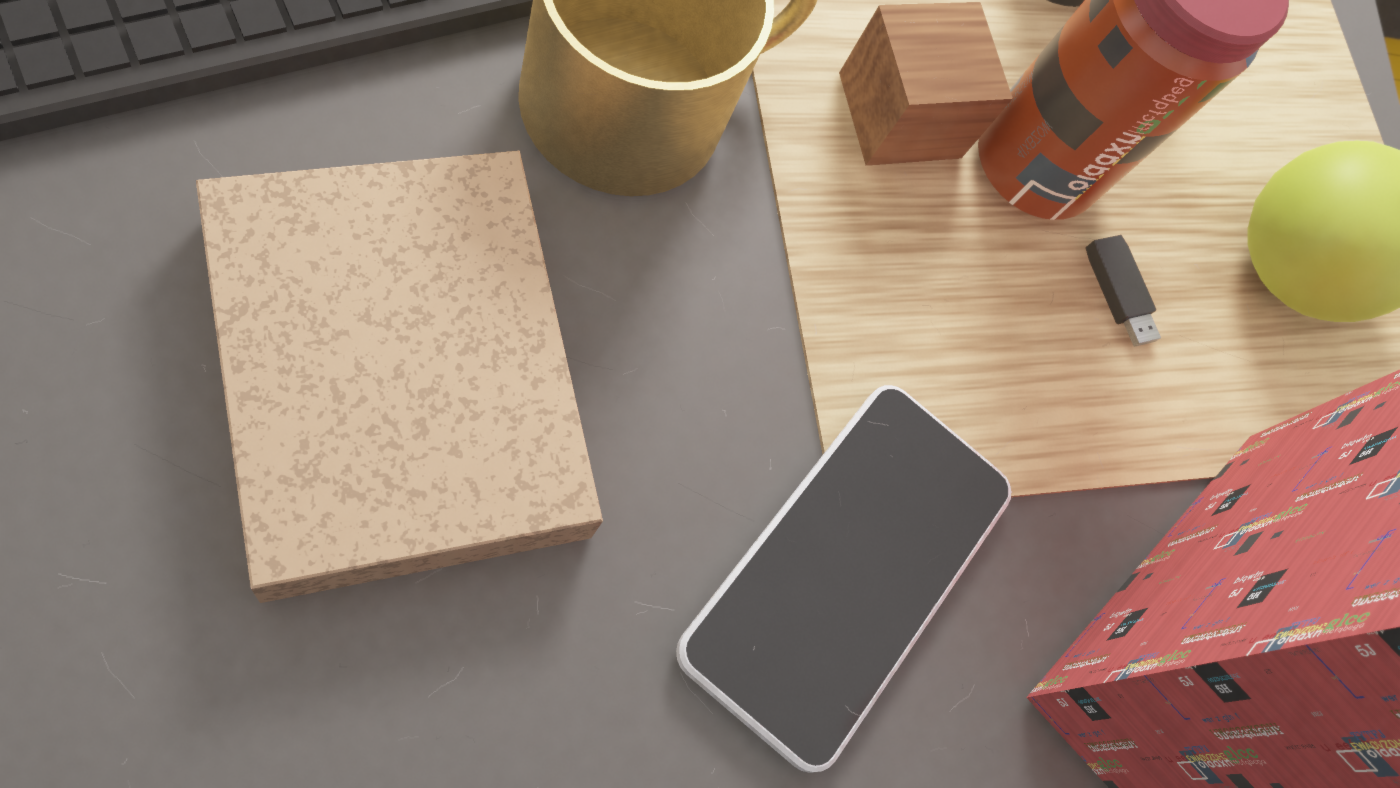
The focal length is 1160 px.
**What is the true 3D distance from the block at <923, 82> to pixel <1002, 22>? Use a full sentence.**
The real-world distance between the block at <923, 82> and pixel <1002, 22> is approximately 11.3cm.

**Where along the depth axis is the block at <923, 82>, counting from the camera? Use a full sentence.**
In camera coordinates, the block at <923, 82> has a depth of 46.8cm.

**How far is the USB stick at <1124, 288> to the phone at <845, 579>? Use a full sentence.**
Between the USB stick at <1124, 288> and the phone at <845, 579>, the distance is 19.0cm.

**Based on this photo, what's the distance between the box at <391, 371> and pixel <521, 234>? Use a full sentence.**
The distance from the box at <391, 371> to pixel <521, 234> is 7.1cm.

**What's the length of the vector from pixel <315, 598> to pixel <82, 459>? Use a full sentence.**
The straight-line distance between pixel <315, 598> and pixel <82, 459> is 9.1cm.

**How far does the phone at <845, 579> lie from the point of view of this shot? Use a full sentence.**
The phone at <845, 579> has a depth from the camera of 43.1cm.

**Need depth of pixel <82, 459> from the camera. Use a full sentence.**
The depth of pixel <82, 459> is 39.2cm.

